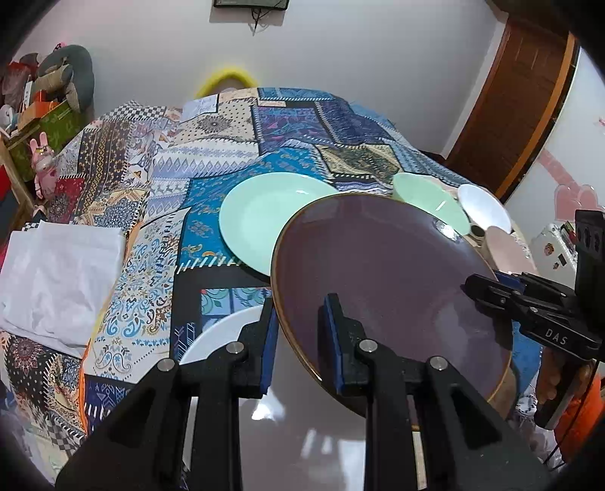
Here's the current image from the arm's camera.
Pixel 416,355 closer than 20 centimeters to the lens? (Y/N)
Y
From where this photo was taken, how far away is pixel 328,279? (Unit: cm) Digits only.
14.0
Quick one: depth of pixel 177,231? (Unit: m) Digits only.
0.278
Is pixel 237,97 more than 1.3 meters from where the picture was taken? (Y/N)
N
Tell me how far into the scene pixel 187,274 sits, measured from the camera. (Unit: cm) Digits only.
22.4
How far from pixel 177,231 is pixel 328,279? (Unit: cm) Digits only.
23.1
